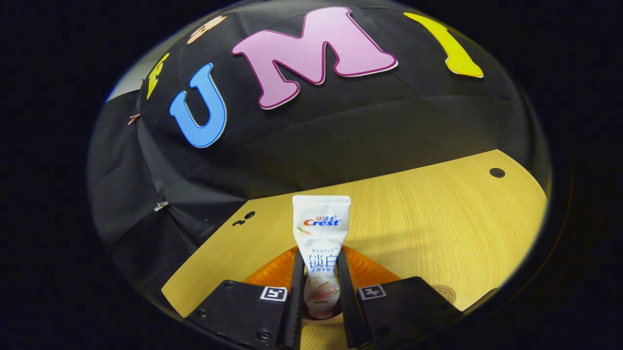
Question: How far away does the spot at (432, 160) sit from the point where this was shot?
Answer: 36.8 cm

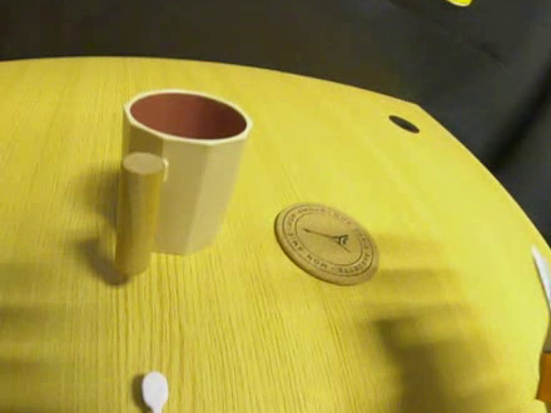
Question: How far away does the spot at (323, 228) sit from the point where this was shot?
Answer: 34.4 cm

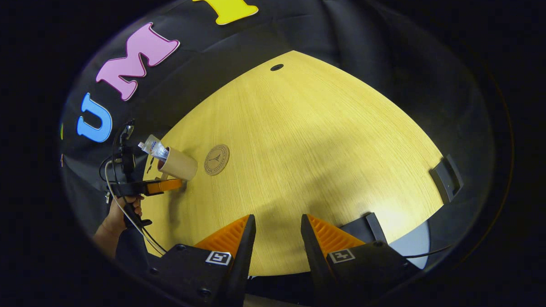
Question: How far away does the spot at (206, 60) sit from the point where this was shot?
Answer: 42.7 cm

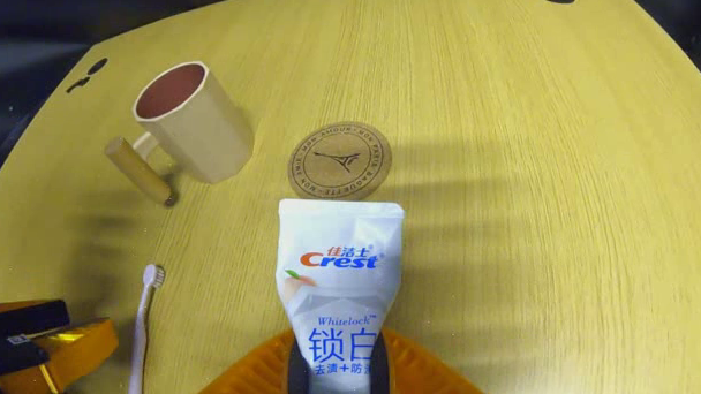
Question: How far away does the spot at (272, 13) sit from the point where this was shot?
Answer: 51.5 cm

